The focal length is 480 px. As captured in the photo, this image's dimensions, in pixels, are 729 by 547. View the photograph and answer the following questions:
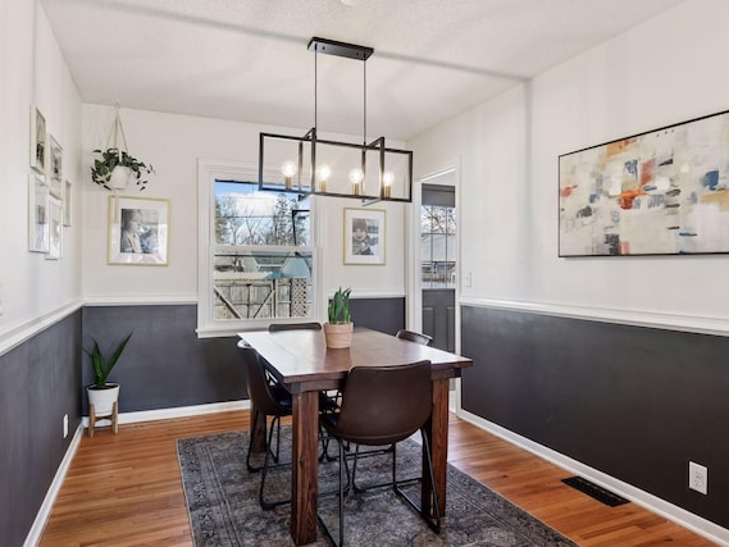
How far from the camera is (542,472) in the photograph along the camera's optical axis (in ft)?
9.49

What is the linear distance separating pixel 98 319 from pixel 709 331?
4.01m

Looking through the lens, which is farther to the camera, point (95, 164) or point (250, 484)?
point (95, 164)

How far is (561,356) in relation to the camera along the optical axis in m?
2.99

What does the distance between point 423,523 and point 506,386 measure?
1434 mm

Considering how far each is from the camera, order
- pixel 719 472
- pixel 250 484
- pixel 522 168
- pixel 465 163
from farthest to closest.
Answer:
pixel 465 163 > pixel 522 168 > pixel 250 484 > pixel 719 472

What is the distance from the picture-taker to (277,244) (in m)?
4.45

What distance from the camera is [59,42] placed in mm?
2781

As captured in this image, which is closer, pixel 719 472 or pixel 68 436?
pixel 719 472

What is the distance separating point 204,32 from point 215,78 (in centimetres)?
65

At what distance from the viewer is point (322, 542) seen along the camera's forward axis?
7.01 ft

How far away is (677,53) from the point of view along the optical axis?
2359 mm

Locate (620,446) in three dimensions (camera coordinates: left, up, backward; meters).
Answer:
(-1.39, -0.94, -2.61)

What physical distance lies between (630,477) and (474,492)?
829 mm

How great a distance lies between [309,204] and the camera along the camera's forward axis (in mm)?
4537

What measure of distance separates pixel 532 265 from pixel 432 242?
2.35m

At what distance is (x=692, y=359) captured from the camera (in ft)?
7.45

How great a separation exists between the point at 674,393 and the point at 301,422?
181 centimetres

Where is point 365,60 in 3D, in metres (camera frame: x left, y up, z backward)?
(-0.01, 1.33, -3.00)

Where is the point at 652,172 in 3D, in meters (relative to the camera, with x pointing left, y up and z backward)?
(-1.47, 0.52, -2.44)

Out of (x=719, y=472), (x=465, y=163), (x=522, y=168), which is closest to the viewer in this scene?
(x=719, y=472)

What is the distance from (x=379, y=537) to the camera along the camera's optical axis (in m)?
2.17
